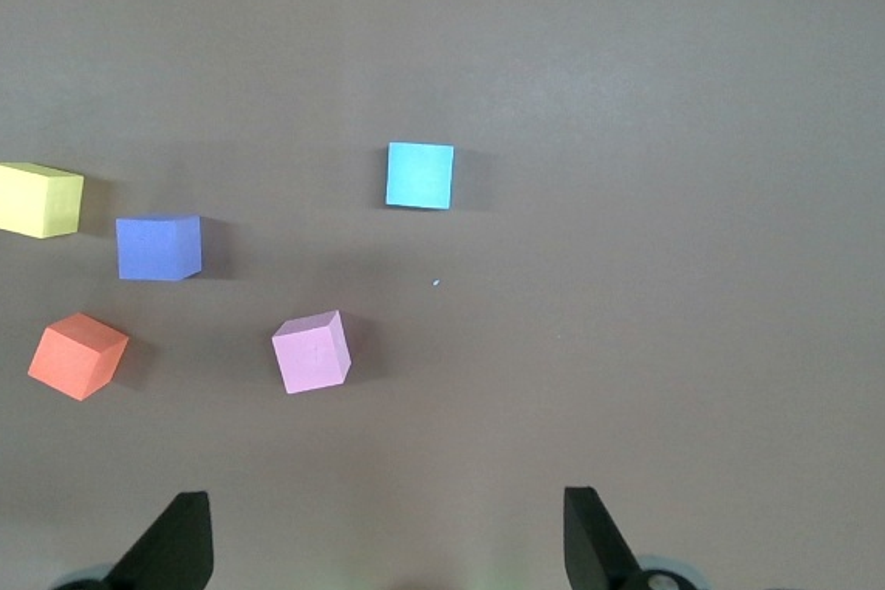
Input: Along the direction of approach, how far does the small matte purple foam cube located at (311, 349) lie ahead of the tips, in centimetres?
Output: 42.4 centimetres
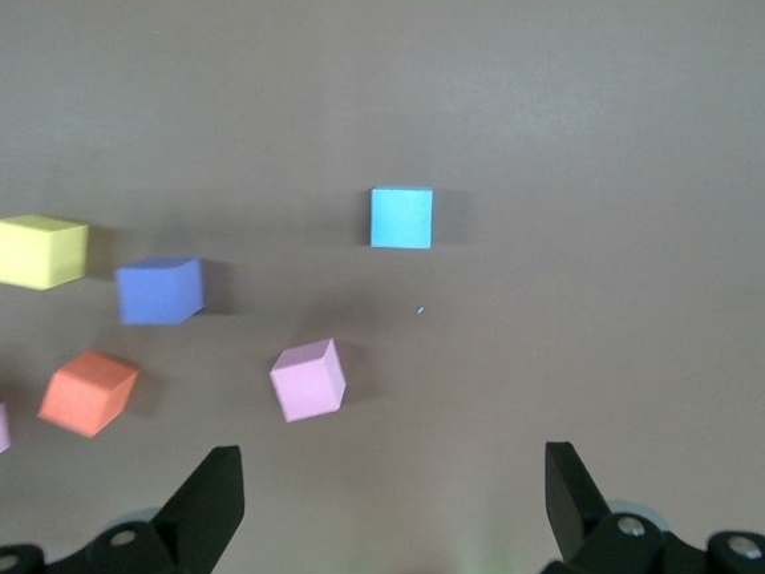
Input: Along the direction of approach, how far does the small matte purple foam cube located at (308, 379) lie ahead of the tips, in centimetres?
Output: 37.5 centimetres
